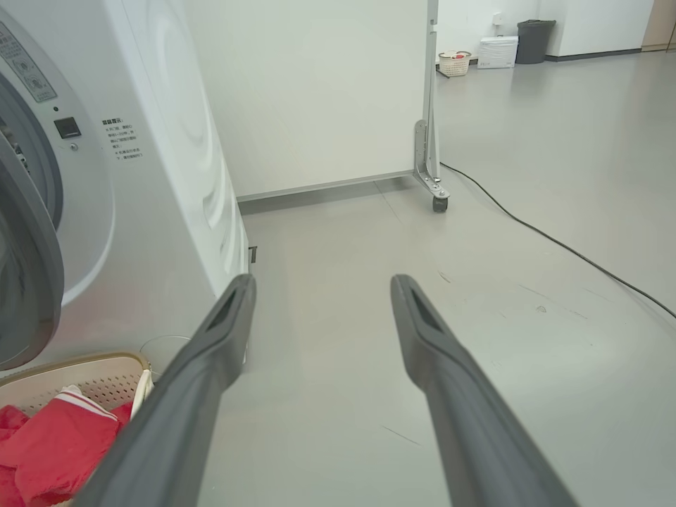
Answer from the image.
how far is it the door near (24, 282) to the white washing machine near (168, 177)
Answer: ~18.2 cm
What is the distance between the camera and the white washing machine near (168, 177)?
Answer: ~39.6 cm
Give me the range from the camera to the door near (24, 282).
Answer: ~27.7 cm
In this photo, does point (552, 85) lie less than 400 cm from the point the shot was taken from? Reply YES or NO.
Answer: YES
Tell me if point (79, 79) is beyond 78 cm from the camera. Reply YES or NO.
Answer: NO
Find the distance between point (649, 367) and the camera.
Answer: ~57.9 cm
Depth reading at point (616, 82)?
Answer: ~215.5 cm
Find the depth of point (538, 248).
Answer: ~87.8 cm
